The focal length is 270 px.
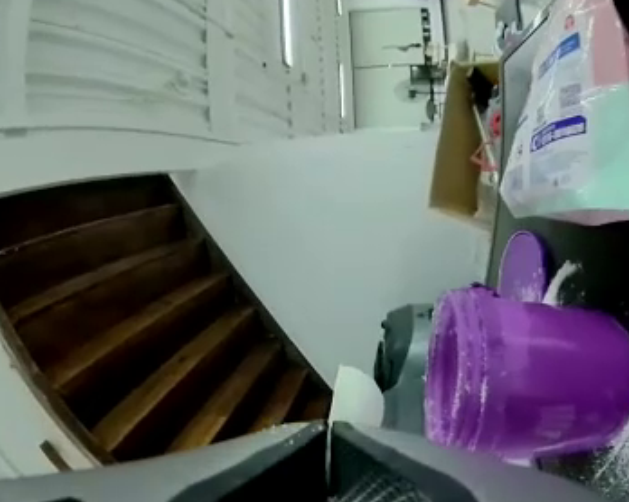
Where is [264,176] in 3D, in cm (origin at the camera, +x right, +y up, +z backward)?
(-29.6, 44.9, -161.8)

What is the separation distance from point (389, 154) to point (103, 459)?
1.830 metres

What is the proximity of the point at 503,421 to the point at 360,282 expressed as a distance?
4.699 ft

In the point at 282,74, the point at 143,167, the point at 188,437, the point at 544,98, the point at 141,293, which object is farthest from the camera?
the point at 282,74

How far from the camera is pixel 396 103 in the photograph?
16.311 feet

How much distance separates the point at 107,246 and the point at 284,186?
99.1 centimetres

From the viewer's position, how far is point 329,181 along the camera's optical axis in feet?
5.040

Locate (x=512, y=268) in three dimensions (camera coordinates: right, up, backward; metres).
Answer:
(0.336, -0.021, -0.398)

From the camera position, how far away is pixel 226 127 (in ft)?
7.464

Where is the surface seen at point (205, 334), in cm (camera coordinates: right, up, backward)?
(-58.6, -43.3, -135.0)

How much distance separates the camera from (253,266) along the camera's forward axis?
5.547ft

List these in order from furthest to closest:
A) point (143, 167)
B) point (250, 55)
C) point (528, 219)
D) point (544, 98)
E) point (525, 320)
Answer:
point (250, 55)
point (143, 167)
point (528, 219)
point (544, 98)
point (525, 320)

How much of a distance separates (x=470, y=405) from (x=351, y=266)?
55.87 inches

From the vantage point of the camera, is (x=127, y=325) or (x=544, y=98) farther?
(x=127, y=325)

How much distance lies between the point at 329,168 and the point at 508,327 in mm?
1463

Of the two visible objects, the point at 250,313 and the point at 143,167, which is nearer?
the point at 143,167

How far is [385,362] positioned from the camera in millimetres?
1061

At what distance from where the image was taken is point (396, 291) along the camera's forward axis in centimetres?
152.0

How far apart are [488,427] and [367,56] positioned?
20.885ft

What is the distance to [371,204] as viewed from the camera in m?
1.495

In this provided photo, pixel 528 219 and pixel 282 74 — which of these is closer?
pixel 528 219

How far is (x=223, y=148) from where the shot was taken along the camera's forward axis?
79.69 inches

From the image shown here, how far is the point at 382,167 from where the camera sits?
1.463 meters
